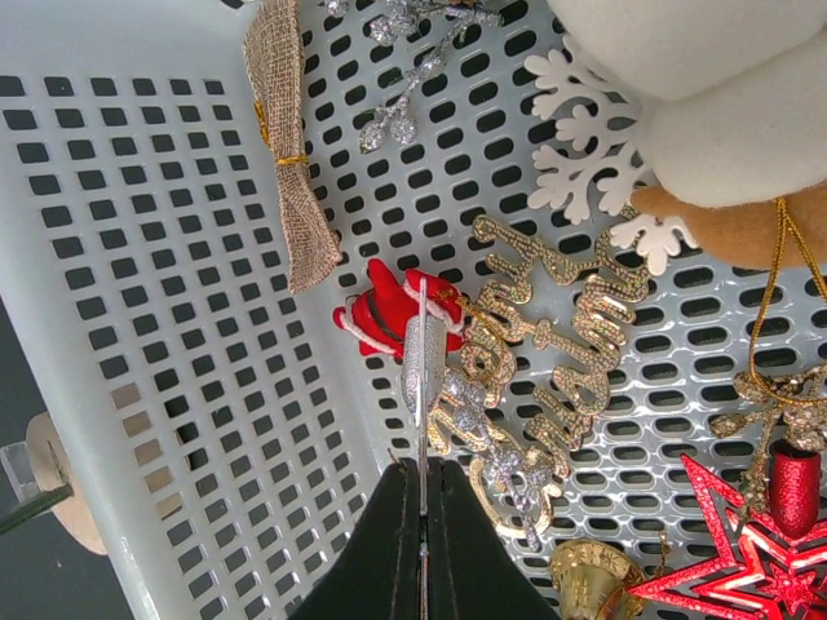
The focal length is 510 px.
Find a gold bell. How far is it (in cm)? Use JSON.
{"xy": [592, 575], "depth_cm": 18.6}
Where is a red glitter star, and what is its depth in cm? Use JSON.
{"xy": [791, 588], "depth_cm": 15.3}
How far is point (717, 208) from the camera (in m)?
0.130
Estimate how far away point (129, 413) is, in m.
0.169
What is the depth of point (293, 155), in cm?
20.1
